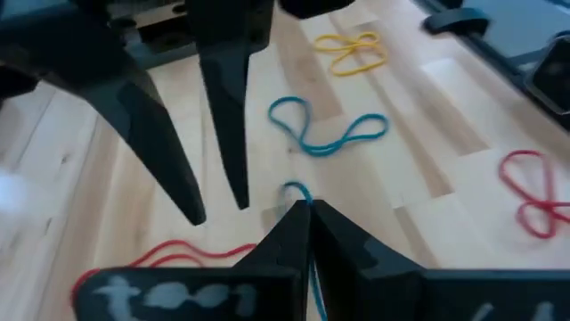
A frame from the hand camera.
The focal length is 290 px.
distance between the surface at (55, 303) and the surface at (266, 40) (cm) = 22.8
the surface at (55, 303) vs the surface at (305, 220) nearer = surface at (305, 220)
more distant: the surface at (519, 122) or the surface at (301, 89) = surface at (301, 89)
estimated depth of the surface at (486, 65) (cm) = 26.6
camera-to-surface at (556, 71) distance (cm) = 20.5
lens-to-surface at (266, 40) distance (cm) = 13.1
